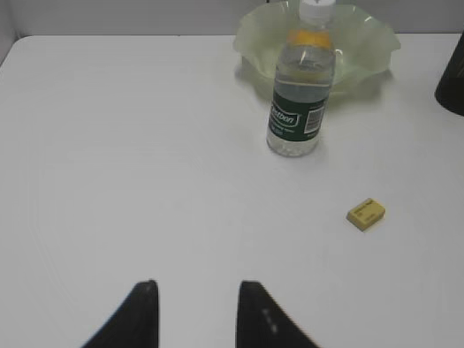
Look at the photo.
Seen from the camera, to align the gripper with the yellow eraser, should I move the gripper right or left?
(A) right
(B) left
A
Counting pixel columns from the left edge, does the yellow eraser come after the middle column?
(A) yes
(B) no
A
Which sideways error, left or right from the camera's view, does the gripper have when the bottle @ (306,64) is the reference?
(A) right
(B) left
B
